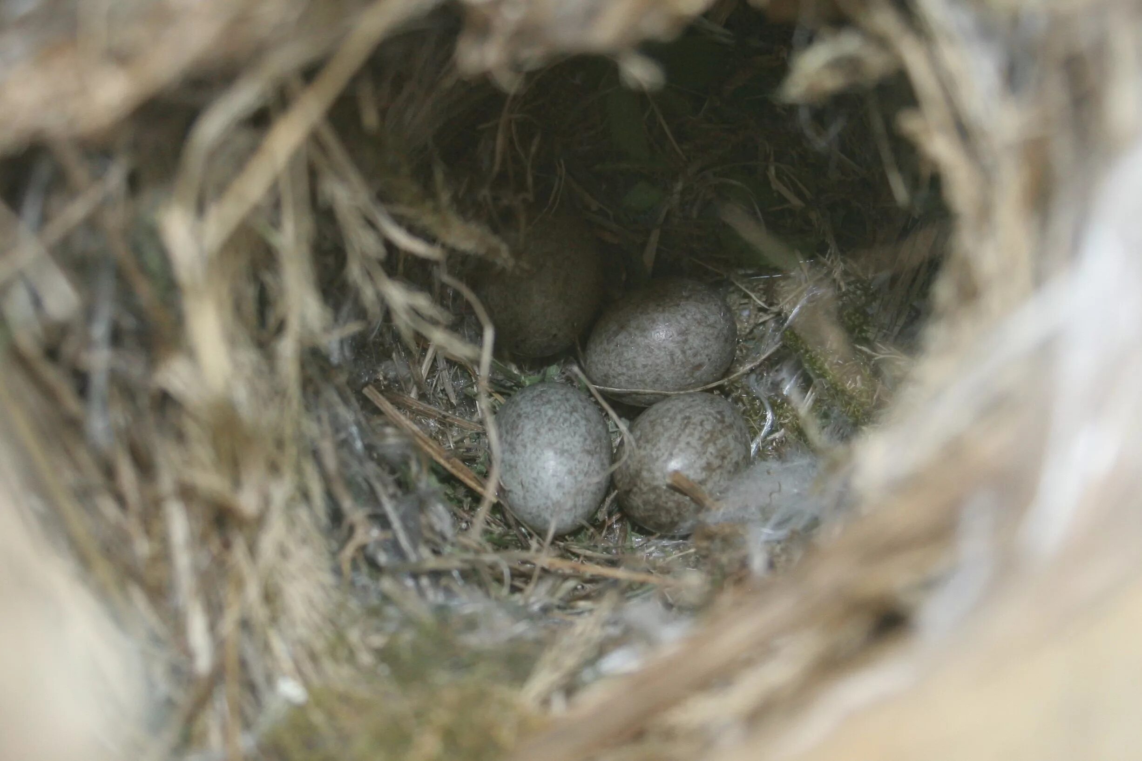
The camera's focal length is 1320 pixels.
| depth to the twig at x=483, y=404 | 166 mm |
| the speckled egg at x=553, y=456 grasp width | 14 mm |
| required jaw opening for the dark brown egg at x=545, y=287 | 16 mm |
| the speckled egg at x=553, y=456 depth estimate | 176 mm |
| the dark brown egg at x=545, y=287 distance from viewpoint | 184 mm |
